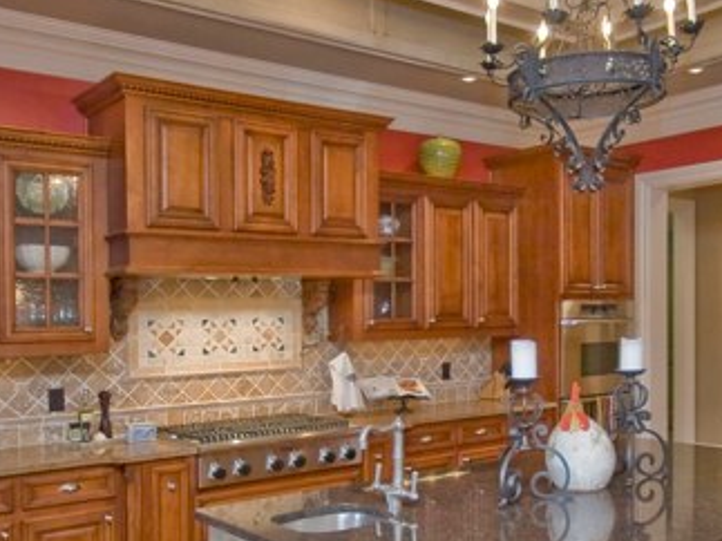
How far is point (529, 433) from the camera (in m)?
2.941
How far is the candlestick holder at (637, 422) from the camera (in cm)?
306.0
